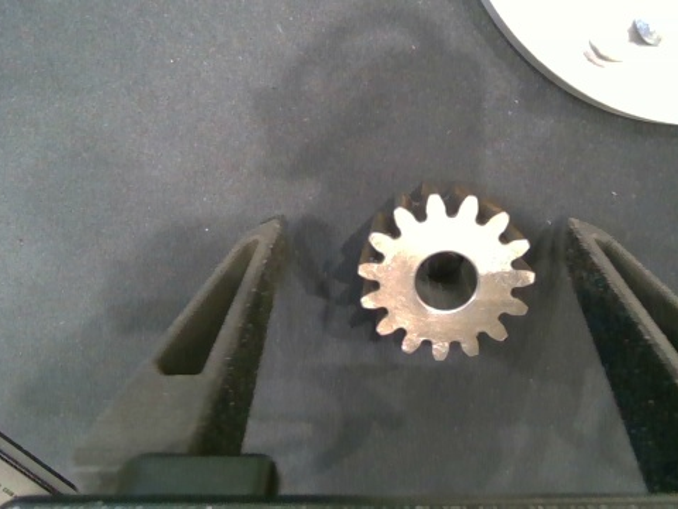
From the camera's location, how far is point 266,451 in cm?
15.6

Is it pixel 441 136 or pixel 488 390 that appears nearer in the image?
pixel 441 136

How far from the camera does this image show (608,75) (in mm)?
103

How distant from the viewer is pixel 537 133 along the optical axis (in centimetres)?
11.6

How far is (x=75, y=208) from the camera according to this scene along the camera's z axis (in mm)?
137

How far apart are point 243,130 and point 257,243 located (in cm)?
3.4

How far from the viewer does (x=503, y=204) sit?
0.12 m

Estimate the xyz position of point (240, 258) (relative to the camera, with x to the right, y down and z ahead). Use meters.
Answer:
(-0.023, 0.001, 0.110)

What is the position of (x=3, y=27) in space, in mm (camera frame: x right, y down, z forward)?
(-86, -58, 126)

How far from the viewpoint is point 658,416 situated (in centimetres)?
7.4

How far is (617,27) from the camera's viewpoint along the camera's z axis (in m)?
0.10

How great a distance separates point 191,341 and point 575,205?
0.335 feet

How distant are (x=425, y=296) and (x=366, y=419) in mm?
57

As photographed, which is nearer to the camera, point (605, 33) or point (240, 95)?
point (605, 33)

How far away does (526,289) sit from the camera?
0.13 meters

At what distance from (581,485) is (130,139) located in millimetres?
176

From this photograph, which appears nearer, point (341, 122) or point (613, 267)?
point (613, 267)
